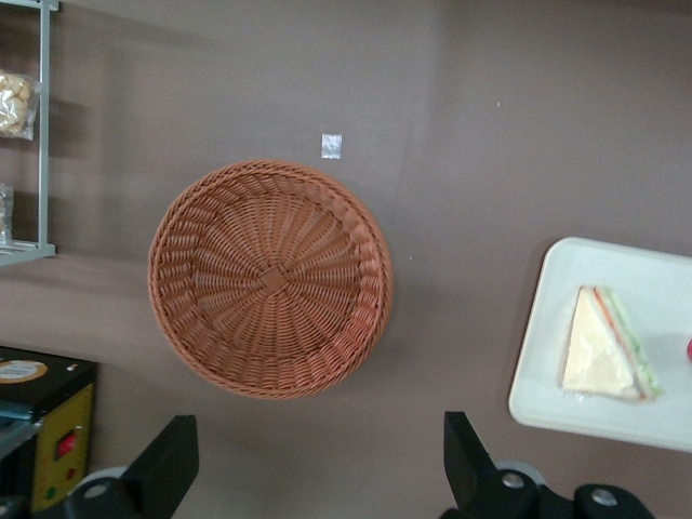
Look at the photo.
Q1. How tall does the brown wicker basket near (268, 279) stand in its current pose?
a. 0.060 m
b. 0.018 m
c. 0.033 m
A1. a

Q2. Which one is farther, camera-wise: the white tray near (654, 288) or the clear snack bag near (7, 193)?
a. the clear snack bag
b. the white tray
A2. b

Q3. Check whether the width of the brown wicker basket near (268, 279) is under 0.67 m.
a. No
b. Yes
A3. b

